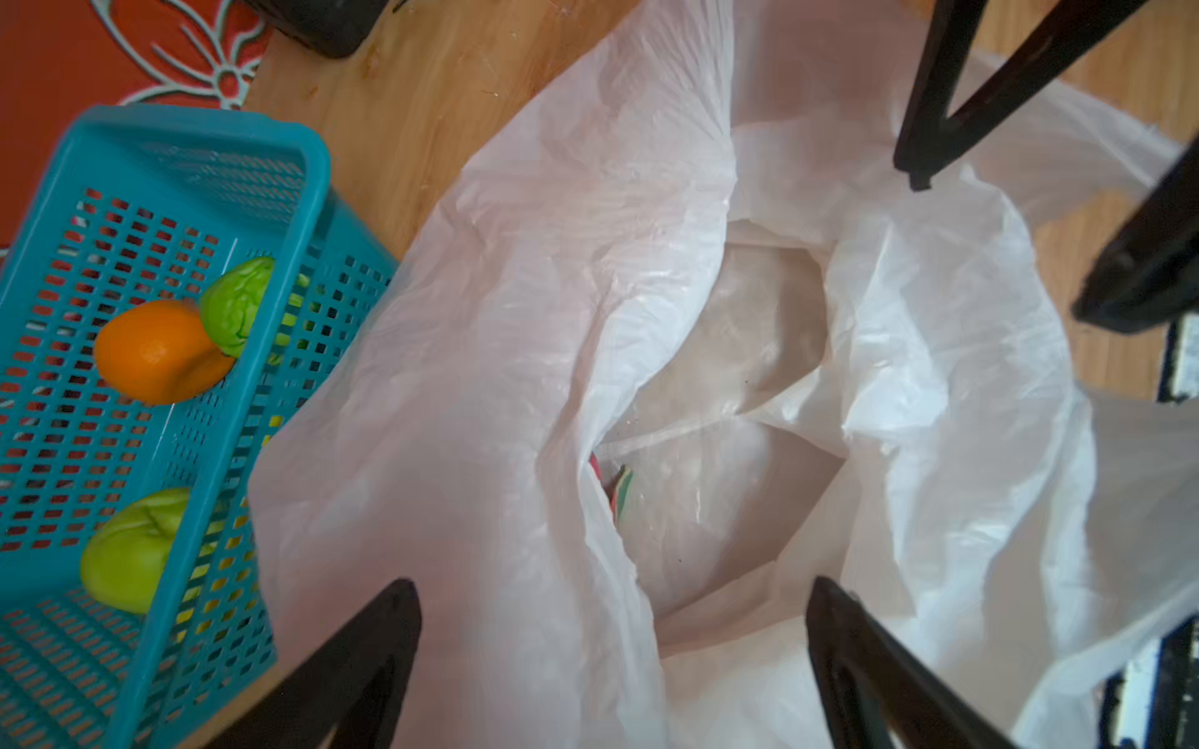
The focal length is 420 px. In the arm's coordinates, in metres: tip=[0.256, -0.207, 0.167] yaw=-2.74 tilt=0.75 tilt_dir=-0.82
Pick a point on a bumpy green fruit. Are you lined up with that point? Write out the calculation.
Bumpy green fruit: at (122, 565)
Where the gripper would land if it went straight down: (623, 585)
Error right in the picture ≈ -0.343 m
Error up in the picture ≈ -0.025 m (measured parallel to the ground, though from here the point appears above the landing spot)
Picture right, in the arm's axes = (cos(yaw), sin(yaw)) = (cos(-2.74), sin(-2.74)) = (-0.920, -0.391)
Picture up, in the arm's axes = (-sin(yaw), cos(yaw)) = (0.391, -0.920)
Move = error right * picture right + error up * picture up = -0.343 * (-0.920, -0.391) + (-0.025) * (0.391, -0.920) = (0.306, 0.157) m
Target = tip + move = (0.256, -0.207) + (0.306, 0.157) = (0.562, -0.050) m
Distance to move = sqrt(0.306^2 + 0.157^2) = 0.344 m
Lined up (within 0.02 m)? 0.344 >= 0.02, so no
